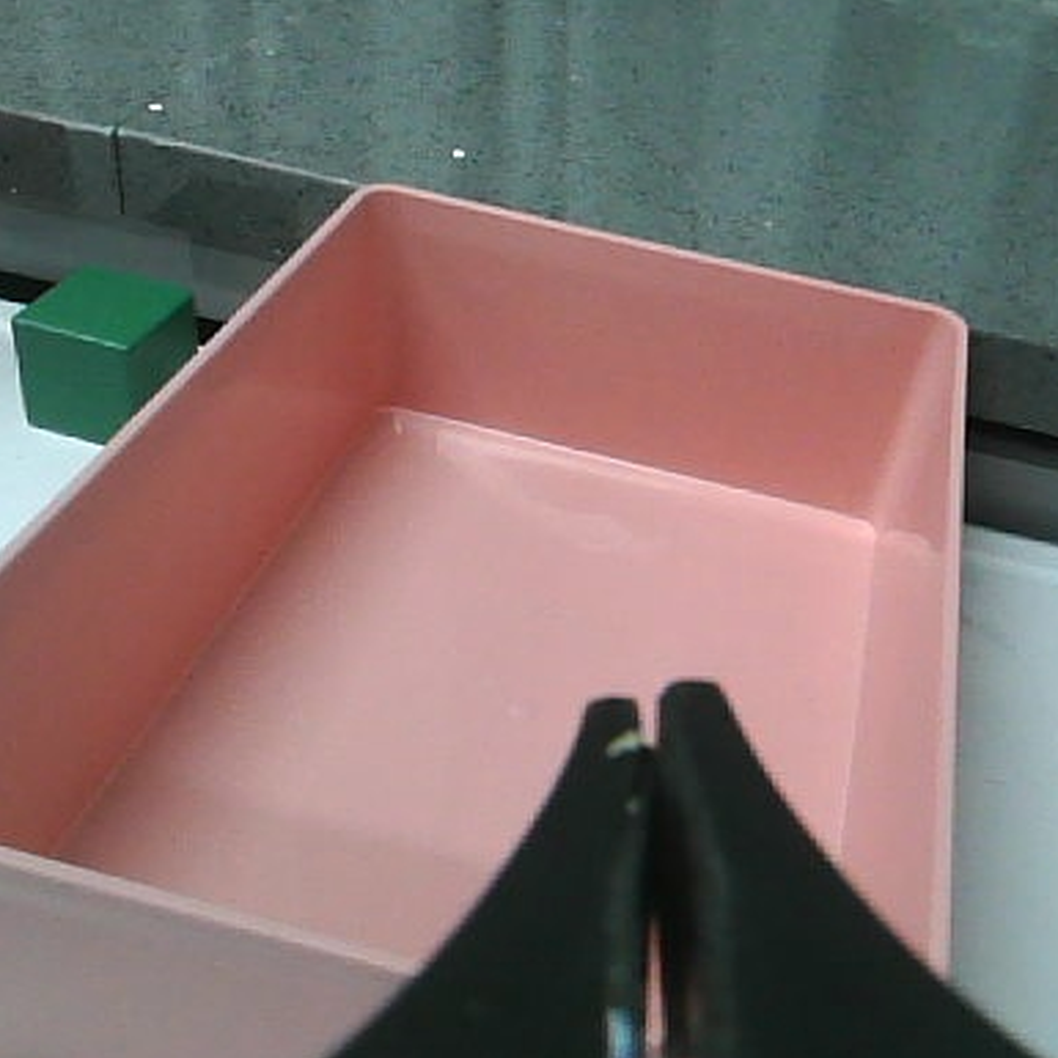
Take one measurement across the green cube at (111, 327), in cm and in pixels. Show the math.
True size ≈ 7.1 cm
Opposite edges: (28, 411), (158, 280)
Size in pixels = √((158 - 28)² + (411 - 280)²) = 185 px
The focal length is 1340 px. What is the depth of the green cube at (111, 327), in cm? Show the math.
Depth = focal length × true size / size in pixels = 1340 × 7.1 / 185 = 51.4 cm
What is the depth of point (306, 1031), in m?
0.283
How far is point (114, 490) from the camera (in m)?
0.374
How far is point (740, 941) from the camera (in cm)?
7.6
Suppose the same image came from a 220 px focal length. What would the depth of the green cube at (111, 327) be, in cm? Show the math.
Depth = focal length × true size / size in pixels = 220 × 7.1 / 185 = 8.4 cm
